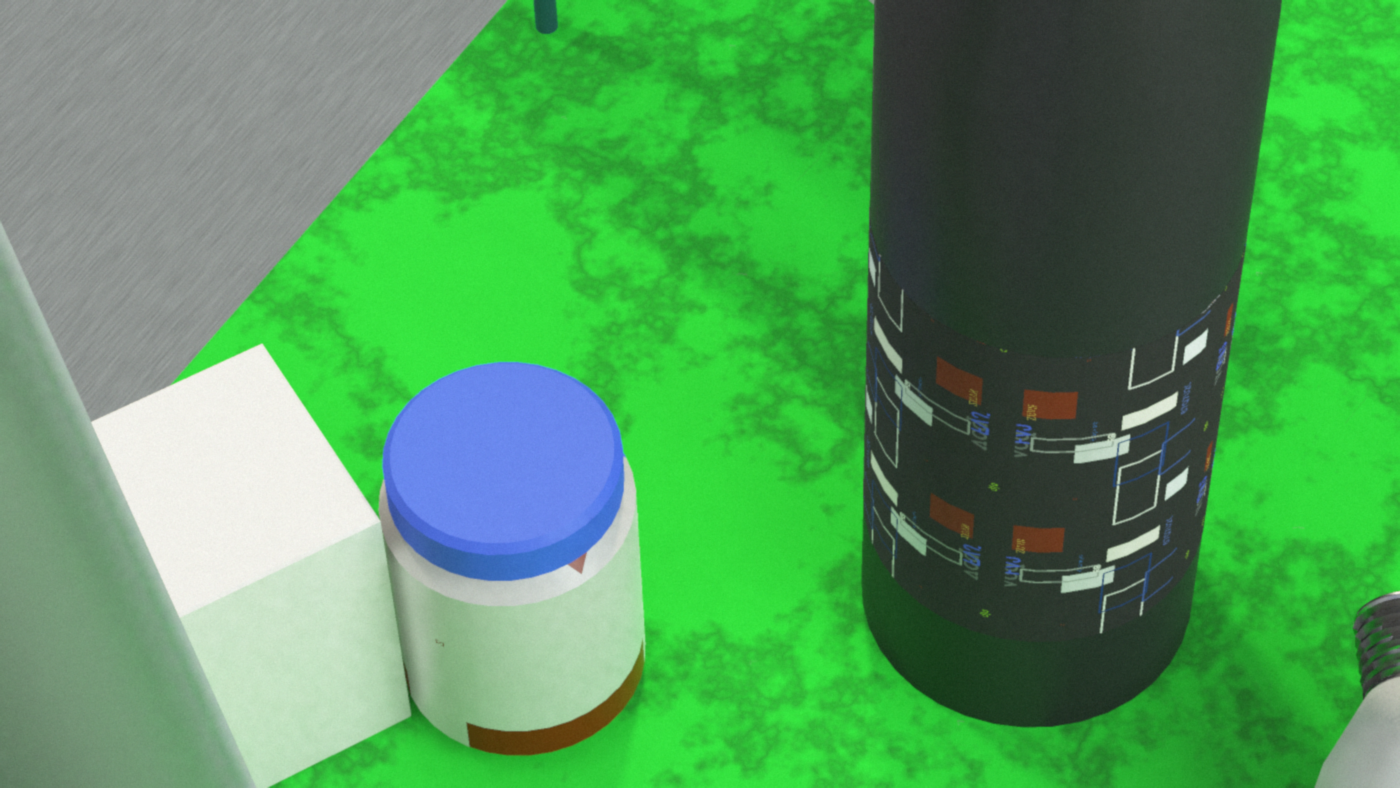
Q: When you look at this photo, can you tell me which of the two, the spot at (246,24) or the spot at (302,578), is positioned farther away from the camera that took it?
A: the spot at (246,24)
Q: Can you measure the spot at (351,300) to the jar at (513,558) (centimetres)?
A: 18.7 cm
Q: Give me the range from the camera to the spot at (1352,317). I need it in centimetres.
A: 102.2 cm
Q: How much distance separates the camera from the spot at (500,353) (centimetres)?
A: 102.1 cm
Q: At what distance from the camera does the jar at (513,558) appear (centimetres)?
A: 86.7 cm
